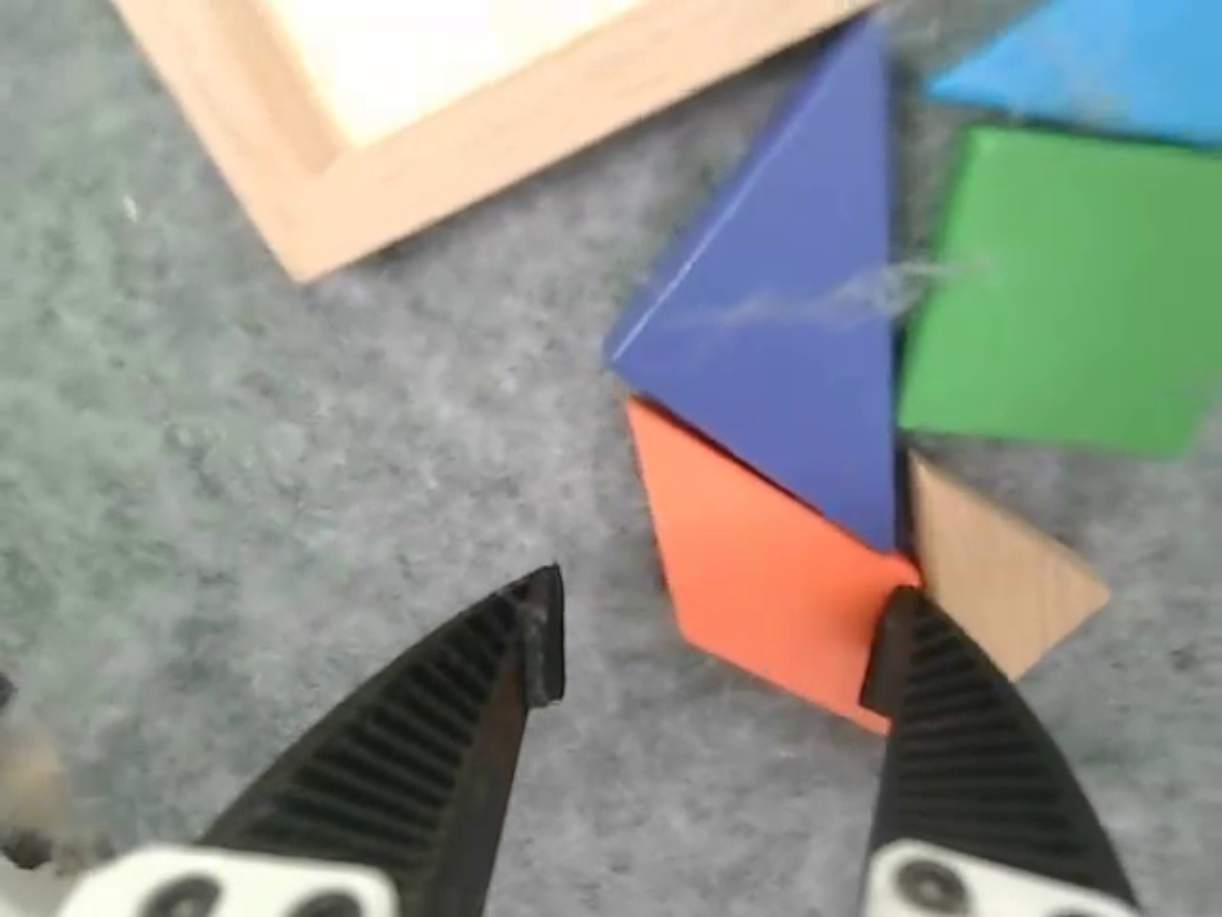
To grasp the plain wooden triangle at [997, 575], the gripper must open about 16 millimetres.
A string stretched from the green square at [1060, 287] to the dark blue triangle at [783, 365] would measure 31 millimetres.
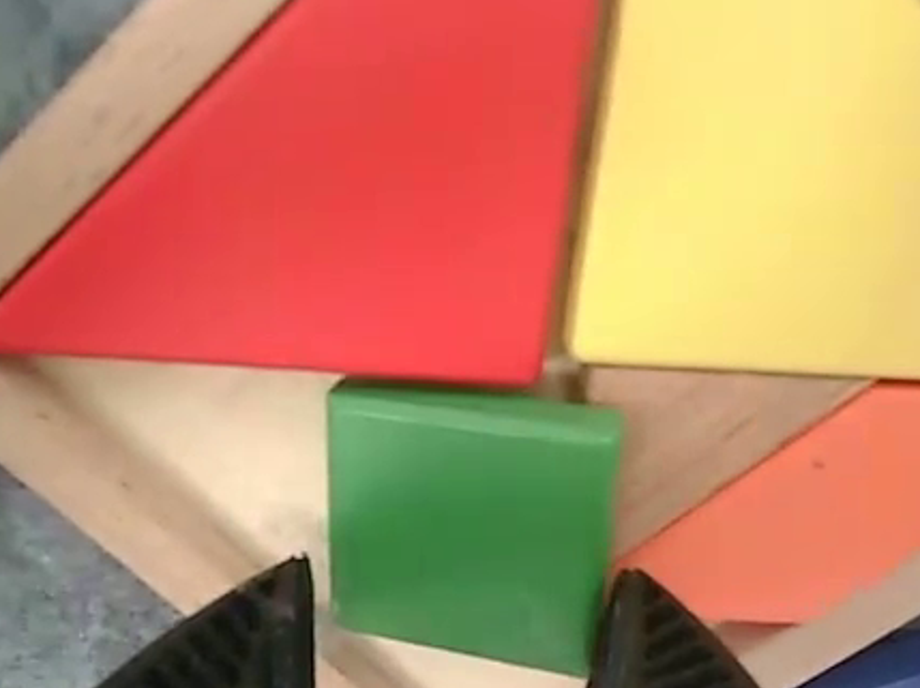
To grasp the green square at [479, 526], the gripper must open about 35 millimetres.
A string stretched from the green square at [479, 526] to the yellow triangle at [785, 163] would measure 52 millimetres.
